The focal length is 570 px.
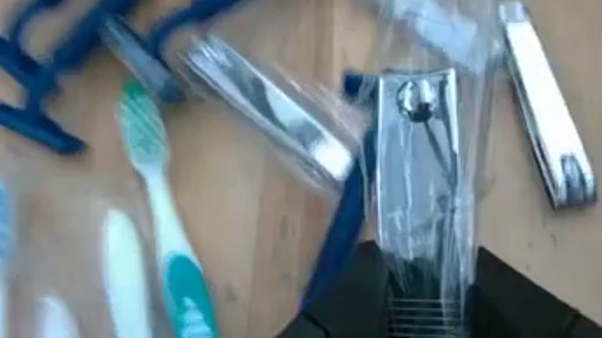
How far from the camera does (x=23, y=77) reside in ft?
0.71

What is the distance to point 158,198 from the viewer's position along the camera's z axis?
0.19 meters

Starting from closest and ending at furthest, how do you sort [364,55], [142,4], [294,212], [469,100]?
[469,100], [294,212], [364,55], [142,4]

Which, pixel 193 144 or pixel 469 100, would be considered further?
pixel 193 144

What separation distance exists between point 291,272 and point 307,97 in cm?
6.1

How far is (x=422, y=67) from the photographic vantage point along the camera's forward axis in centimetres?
8.8

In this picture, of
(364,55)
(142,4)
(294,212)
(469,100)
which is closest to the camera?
(469,100)

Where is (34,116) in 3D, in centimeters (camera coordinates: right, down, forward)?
(-9.3, -1.9, 21.1)

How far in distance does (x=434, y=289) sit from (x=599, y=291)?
0.352 ft

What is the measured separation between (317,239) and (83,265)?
75 millimetres

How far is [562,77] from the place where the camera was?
0.19m

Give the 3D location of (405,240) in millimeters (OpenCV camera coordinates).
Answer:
(16, 11, 85)

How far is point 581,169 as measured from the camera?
6.55 inches

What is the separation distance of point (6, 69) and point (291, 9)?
0.352ft

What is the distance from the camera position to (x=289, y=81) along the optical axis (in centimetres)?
20.5

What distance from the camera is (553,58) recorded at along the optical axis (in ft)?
0.63

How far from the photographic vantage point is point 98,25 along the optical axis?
21.9 cm

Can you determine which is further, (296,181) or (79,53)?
(79,53)

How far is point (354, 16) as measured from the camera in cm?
21.4

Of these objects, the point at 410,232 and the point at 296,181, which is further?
the point at 296,181

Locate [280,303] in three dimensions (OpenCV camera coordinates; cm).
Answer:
(-0.6, 4.1, 17.6)

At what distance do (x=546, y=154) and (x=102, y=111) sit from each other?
0.512 ft

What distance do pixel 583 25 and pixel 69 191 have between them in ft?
0.63
